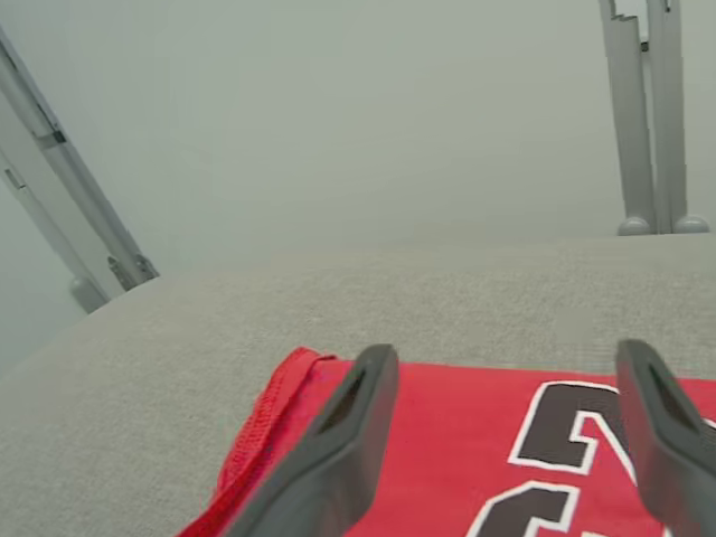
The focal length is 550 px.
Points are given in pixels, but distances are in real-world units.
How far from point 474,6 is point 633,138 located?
23.7 cm

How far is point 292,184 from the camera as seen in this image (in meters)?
0.95

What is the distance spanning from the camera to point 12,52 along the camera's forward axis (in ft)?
3.74

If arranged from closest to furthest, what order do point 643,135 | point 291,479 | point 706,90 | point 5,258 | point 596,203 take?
point 291,479 < point 706,90 < point 643,135 < point 596,203 < point 5,258

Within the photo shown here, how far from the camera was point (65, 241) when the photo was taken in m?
1.23

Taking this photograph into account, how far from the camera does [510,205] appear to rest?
0.74 m

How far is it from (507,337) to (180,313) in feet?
1.05

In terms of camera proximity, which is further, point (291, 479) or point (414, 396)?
point (414, 396)

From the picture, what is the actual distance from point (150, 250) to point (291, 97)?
0.57 meters

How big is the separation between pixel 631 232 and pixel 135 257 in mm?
1032

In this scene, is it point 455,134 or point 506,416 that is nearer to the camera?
point 506,416

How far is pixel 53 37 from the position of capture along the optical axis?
105.8 centimetres

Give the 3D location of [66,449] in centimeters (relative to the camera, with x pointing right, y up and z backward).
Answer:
(-18.3, -11.7, -39.0)

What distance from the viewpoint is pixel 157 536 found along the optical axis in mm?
281

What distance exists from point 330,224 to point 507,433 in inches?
30.34

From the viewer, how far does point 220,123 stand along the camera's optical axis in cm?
96.0

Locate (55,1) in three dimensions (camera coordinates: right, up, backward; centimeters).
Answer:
(-46.6, 41.8, -100.9)

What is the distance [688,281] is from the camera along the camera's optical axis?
0.29 m

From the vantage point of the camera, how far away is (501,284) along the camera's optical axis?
368mm

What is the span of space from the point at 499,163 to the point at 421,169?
0.12 metres

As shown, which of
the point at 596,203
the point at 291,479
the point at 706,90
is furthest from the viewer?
the point at 596,203

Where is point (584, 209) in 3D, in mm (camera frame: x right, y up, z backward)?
(293, 79, -687)
